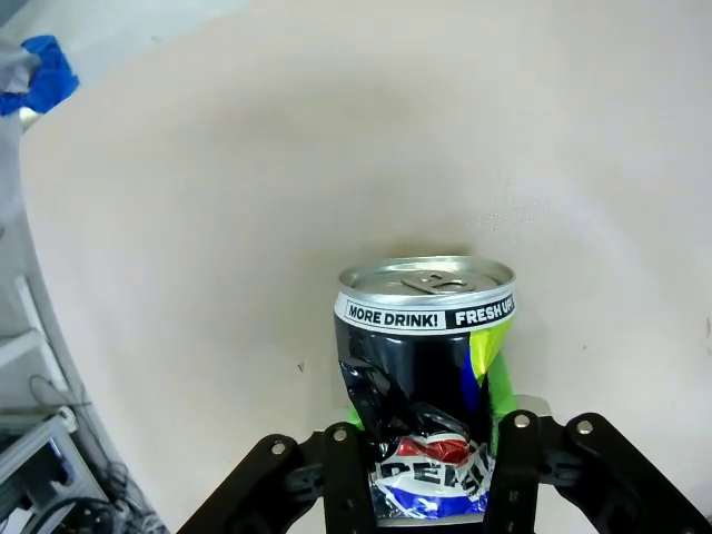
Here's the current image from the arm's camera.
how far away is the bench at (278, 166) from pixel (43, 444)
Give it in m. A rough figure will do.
1.65 meters.

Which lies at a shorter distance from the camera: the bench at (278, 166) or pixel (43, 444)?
The bench at (278, 166).

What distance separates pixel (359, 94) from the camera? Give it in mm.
132 millimeters.

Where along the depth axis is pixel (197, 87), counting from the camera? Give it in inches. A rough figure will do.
5 inches.

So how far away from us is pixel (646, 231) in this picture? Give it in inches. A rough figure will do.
5 inches.

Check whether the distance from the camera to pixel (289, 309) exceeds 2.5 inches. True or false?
True.

